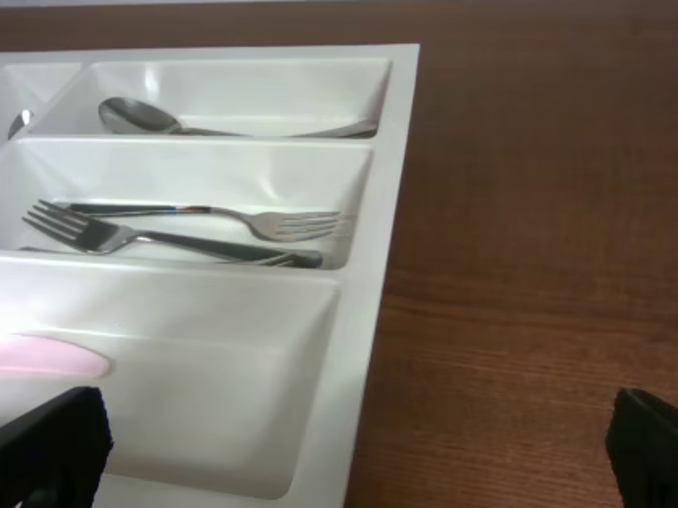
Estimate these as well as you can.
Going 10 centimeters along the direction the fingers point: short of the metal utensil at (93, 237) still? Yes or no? yes
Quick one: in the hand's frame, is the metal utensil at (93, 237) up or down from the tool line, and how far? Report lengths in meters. The gripper should go 0.076 meters down.
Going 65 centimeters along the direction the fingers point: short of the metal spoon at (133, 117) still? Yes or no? no
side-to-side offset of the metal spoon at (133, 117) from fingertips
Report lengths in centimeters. Maybe 17.1 centimeters to the left.
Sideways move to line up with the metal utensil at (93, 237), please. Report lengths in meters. 0.167 meters to the left, roughly.
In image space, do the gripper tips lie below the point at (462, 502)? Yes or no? No.
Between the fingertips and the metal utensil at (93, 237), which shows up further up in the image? The metal utensil at (93, 237) is further up in the image.
